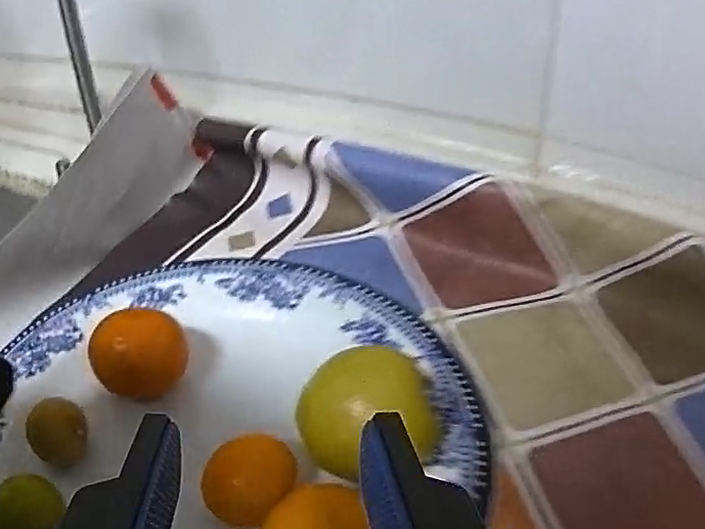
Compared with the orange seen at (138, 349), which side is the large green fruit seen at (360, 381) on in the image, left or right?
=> right
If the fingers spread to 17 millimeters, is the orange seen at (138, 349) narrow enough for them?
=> No
